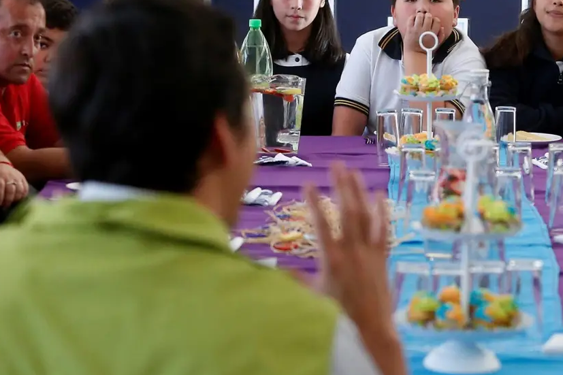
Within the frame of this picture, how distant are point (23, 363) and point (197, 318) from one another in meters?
0.15

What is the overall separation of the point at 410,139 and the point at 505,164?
12.3 inches

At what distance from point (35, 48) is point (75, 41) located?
8.22 ft

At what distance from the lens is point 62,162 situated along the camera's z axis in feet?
11.8

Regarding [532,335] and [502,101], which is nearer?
[532,335]

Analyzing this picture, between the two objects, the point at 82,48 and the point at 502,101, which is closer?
the point at 82,48

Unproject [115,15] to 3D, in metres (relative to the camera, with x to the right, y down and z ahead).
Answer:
(-0.15, -0.15, 1.12)

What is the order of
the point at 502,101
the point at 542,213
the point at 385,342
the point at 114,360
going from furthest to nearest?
the point at 502,101
the point at 542,213
the point at 385,342
the point at 114,360

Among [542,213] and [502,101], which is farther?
[502,101]

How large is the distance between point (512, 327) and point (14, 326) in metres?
0.79

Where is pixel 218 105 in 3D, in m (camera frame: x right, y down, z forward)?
(-0.06, -0.07, 1.13)

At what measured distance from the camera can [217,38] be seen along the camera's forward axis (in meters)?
1.14

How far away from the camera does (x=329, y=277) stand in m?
1.28

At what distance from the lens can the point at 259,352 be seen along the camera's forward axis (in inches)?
40.4

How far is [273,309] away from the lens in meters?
1.04

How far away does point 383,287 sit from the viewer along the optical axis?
1280 mm

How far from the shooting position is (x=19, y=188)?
10.8 feet

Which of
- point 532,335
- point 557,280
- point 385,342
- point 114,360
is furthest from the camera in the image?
point 557,280

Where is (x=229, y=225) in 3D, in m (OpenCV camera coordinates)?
(-0.05, 0.04, 1.27)

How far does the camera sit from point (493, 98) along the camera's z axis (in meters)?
4.23

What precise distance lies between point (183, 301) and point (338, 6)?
4969mm

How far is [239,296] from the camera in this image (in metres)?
1.05

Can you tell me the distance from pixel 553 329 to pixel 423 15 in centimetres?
231
